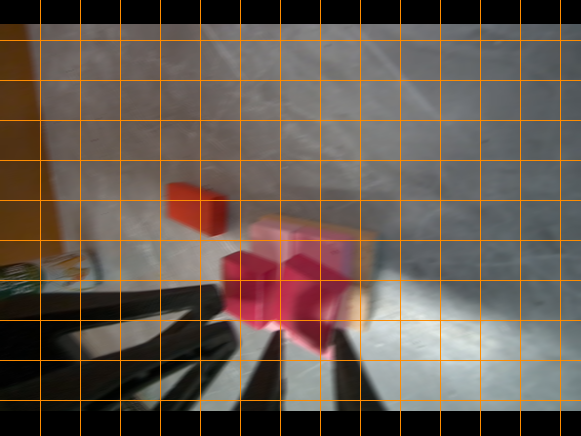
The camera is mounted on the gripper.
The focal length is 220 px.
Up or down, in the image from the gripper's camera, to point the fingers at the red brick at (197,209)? Nudge it up.
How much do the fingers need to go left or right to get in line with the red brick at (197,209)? It comes to 8.7cm to the left.
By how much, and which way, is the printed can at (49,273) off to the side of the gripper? Maybe 35.2cm to the left.
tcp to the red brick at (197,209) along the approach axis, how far About 10.0cm.
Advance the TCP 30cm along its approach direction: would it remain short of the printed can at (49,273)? no
